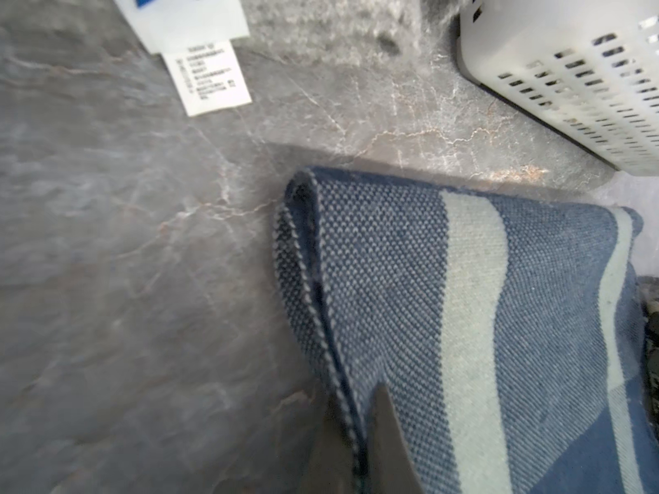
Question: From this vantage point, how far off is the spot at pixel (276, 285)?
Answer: 10.0cm

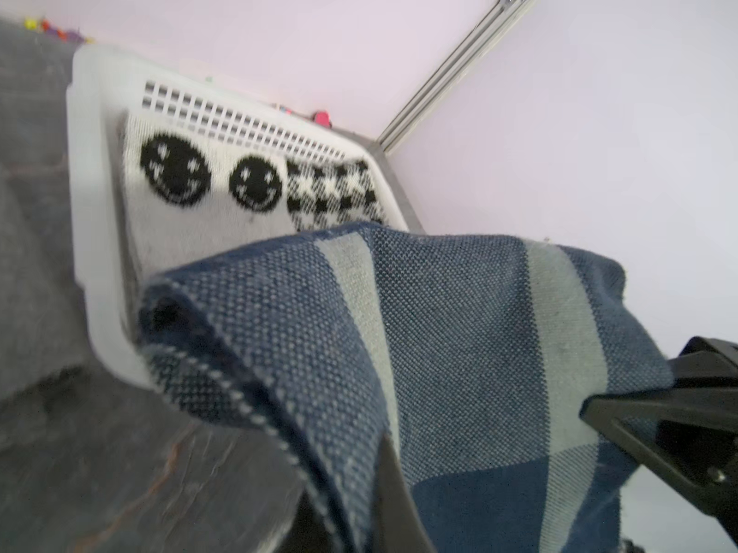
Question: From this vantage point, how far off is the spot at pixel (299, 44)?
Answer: 49.5cm

